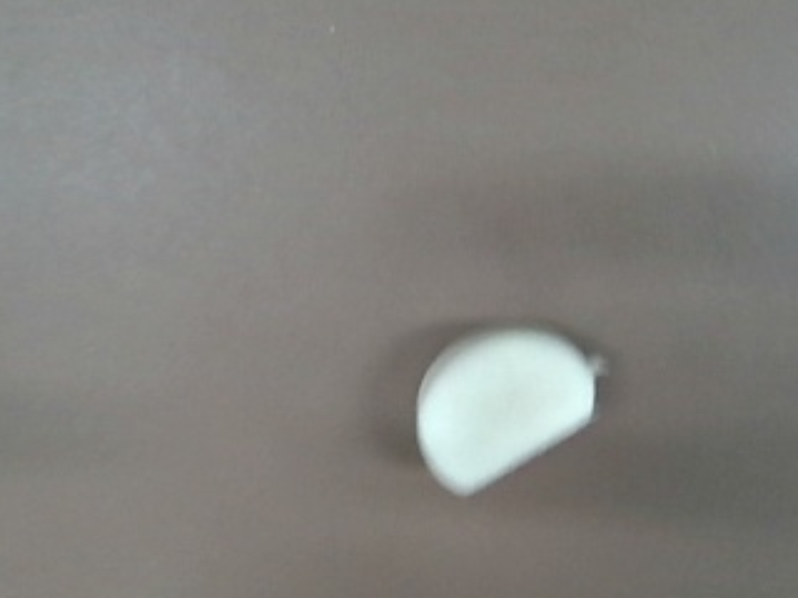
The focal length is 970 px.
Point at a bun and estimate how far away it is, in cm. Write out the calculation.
Position in the image: (507, 404)
Edge pixels: (419, 444), (580, 349)
Size in pixels = sqrt((580 - 419)**2 + (444 - 349)**2) = 187 px
Physical size ~ 6.4 cm
Depth = focal length * physical size / size in pixels = 970 * 6.4 / 187 = 33.2 cm
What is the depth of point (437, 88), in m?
0.333
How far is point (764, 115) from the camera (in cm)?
33.4
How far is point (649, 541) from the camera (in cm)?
37.0
